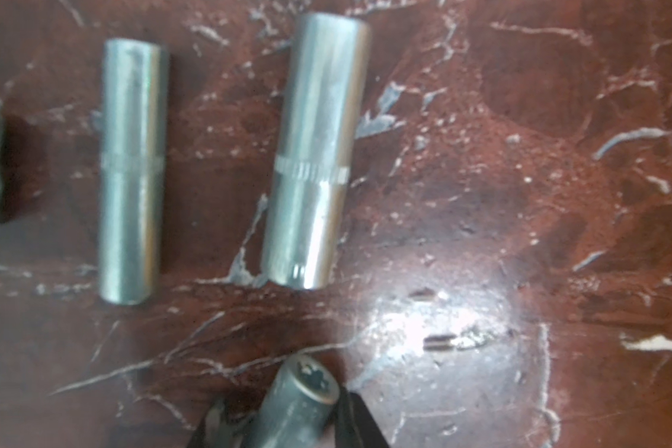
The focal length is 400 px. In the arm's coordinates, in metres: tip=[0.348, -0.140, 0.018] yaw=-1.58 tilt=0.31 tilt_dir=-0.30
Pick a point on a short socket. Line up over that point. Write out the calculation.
Short socket: pixel (290, 421)
Where the gripper would land: (285, 410)
Error right in the picture ≈ 0.000 m
Error up in the picture ≈ 0.004 m
Picture right, in the arm's axes = (cos(yaw), sin(yaw)) = (cos(-1.58), sin(-1.58)) = (-0.009, -1.000)
Picture up, in the arm's axes = (-sin(yaw), cos(yaw)) = (1.000, -0.009)
Move = error right * picture right + error up * picture up = 0.000 * (-0.009, -1.000) + 0.004 * (1.000, -0.009) = (0.004, 0.000) m
New position = tip + move = (0.348, -0.140) + (0.004, 0.000) = (0.352, -0.140) m
Length of the move = sqrt(0.004^2 + 0.000^2) = 0.004 m
Lined up before moving (within 0.02 m)? 0.004 < 0.02, so yes
